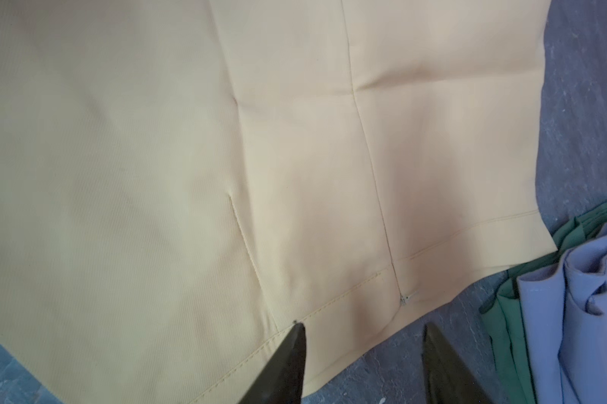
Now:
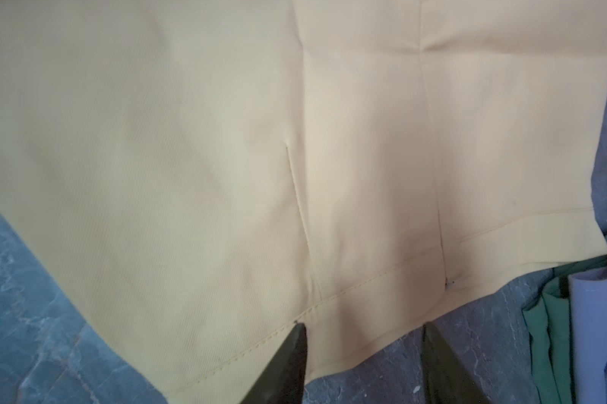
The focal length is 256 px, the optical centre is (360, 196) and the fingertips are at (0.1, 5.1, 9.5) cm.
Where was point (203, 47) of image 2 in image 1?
[140, 116]
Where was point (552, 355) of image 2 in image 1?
[512, 352]
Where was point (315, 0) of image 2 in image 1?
[247, 59]
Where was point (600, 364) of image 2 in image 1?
[553, 357]
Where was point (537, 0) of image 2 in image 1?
[461, 31]
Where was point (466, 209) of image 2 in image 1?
[413, 228]
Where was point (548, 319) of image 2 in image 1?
[505, 319]
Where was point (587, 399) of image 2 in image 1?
[544, 391]
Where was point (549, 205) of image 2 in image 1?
[496, 213]
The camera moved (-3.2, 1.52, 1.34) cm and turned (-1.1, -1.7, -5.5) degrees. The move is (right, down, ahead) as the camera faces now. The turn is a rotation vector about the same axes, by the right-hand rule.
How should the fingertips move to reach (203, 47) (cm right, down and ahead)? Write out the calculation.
Match in image 1: (140, 116)
Lens distortion: small, but non-square pixels can throw off triangulation
Estimated depth ~ 12.4 cm
Right of the camera ~ -7.6 cm
Down from the camera ~ -6.7 cm
From the fingertips = (right, down, depth) - fingertips = (-7.6, -6.7, 12.4) - (0.1, 5.1, 9.5) = (-7.7, -11.8, 2.9) cm
Between the fingers? no
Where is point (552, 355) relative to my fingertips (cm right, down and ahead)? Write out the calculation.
Match in image 1: (512, 352)
Lens distortion: small
Corrected for the turn = (512, 352) rotated by (1.1, 1.7, 5.5) degrees = (505, 362)
Disparity in x = 505 - 552 = -47 px
Pixels from centre = 505 - 360 = 145 px
Depth = (focal length * move right - pixels from centre * move ahead) / disparity = (256 * (-3.2) - 145 * 1.34) / (-47) = (-819.2 - 194.3) / (-47) = -1013.5 / (-47) = 21.6 cm
Right of the camera ~ 16.3 cm
Down from the camera ~ 12.7 cm
From the fingertips = (right, down, depth) - fingertips = (16.3, 12.7, 21.6) - (0.1, 5.1, 9.5) = (16.2, 7.6, 12.1) cm
Between the fingers? no
